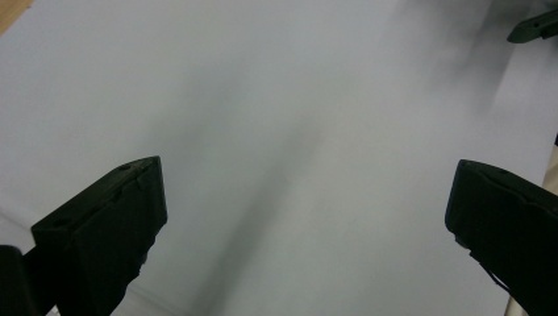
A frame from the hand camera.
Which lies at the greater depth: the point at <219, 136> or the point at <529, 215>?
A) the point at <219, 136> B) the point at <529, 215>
A
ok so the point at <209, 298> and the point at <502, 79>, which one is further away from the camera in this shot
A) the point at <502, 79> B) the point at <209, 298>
A
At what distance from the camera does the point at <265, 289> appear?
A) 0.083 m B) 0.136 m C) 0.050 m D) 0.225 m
D
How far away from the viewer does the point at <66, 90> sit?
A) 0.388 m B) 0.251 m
B
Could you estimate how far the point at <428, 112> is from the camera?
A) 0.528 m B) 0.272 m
B
